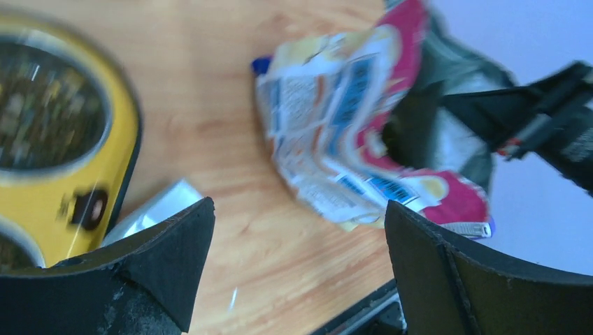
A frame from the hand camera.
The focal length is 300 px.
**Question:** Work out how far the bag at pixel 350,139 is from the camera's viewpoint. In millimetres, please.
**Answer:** Roughly 267 mm.

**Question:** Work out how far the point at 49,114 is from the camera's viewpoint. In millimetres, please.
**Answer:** Roughly 308 mm.

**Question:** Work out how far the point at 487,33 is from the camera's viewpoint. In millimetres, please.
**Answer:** Roughly 664 mm.

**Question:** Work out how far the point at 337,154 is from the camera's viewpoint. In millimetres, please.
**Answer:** Roughly 286 mm.

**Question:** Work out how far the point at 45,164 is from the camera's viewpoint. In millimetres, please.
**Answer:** Roughly 288 mm.

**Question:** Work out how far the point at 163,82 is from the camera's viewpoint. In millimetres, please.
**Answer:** Roughly 401 mm.

